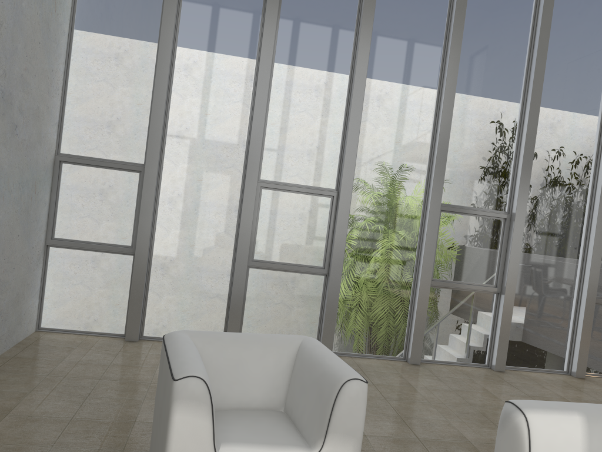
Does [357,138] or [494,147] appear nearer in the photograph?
[357,138]

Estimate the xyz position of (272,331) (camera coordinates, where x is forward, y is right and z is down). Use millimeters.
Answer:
(5086, -278, 1024)

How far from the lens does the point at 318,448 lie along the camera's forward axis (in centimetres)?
216

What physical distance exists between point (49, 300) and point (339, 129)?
315 cm

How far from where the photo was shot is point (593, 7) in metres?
5.43

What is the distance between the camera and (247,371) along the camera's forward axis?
255cm

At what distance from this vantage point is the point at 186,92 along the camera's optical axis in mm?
4870

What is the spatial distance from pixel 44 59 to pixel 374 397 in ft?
12.3

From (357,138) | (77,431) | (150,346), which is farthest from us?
(357,138)

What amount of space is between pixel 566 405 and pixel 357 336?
10.3 feet

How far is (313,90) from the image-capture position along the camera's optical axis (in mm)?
5044

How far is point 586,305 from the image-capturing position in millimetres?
5438

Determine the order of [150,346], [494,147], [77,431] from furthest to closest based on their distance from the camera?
[494,147], [150,346], [77,431]

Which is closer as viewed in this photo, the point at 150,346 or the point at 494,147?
the point at 150,346

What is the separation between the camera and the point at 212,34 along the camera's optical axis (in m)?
4.88

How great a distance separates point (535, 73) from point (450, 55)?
0.91 metres

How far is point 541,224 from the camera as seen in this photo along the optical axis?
5.45 metres

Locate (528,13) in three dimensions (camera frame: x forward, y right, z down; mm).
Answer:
(5330, 2323, -2173)

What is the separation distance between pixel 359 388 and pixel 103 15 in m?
4.17

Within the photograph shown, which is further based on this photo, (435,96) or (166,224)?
(435,96)

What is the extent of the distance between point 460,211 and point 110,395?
11.9 ft

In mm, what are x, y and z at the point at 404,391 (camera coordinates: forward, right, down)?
(4318, 855, 1366)

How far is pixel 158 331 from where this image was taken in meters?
4.93
